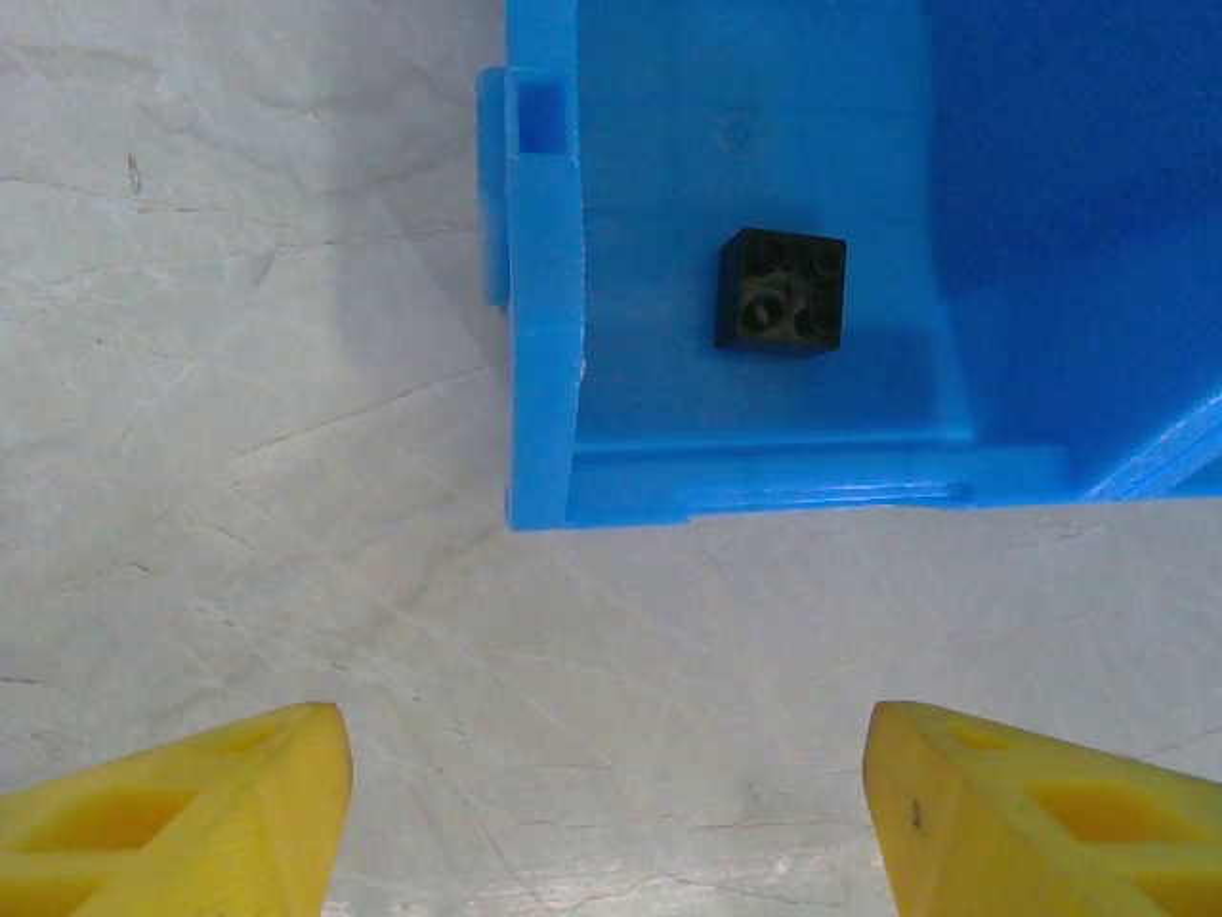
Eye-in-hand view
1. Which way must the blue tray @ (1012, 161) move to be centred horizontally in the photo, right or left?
left
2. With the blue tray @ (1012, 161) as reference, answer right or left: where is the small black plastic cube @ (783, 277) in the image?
left
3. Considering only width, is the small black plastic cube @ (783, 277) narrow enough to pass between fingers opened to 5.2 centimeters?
Yes.
